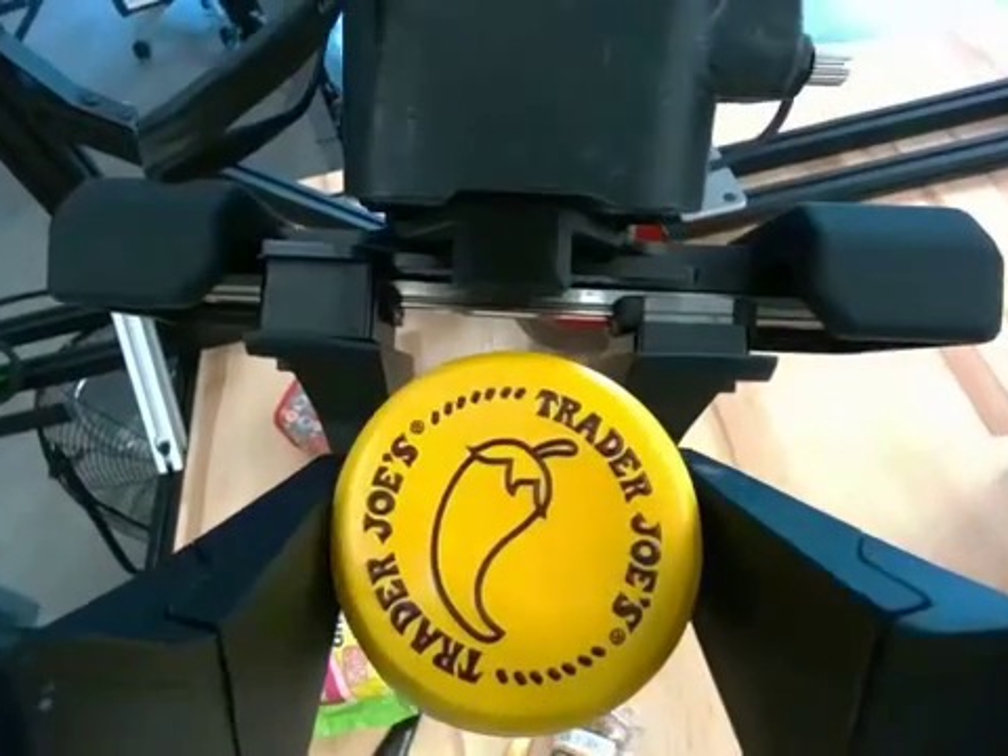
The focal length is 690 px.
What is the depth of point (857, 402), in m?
0.420
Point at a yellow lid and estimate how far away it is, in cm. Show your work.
Location: (517, 551)
Edge pixels: (332, 543), (700, 543)
Apparent size = 700 - 332 = 368 px
Physical size ≈ 4.6 cm
Distance = focal length * physical size / apparent size = 690 * 4.6 / 368 = 8.6 cm
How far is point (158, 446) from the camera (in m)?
0.500
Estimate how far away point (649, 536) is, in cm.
8.5
